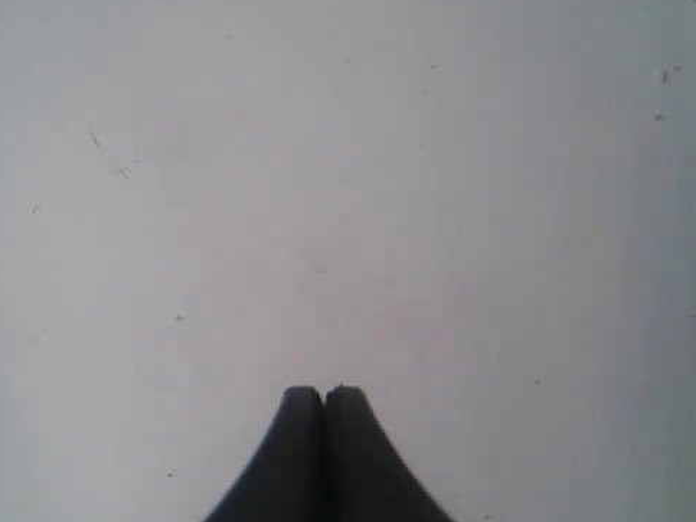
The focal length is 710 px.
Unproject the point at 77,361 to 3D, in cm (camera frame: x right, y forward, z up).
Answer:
(-10.6, 27.5, -3.9)

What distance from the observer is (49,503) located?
0.273m

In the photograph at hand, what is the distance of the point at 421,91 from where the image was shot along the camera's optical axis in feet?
0.940

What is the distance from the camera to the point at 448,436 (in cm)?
28.4

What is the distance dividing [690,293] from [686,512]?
8.6cm

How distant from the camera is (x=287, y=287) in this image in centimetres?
28.1

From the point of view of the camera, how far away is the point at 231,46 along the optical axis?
28.2cm

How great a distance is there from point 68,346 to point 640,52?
10.08 inches

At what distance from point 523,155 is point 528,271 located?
0.047 meters

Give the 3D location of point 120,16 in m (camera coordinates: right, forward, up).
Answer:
(-0.091, 0.279, 0.097)

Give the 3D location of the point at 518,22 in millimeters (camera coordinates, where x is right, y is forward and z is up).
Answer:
(68, 290, 96)

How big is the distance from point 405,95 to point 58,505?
21.1cm

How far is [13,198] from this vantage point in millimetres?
275

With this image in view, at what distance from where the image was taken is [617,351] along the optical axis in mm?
289

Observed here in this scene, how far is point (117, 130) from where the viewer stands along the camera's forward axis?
0.278 m

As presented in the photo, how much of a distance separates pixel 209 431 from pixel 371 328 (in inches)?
2.97

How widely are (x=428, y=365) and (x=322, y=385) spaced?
4.3cm

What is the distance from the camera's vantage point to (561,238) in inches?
11.37
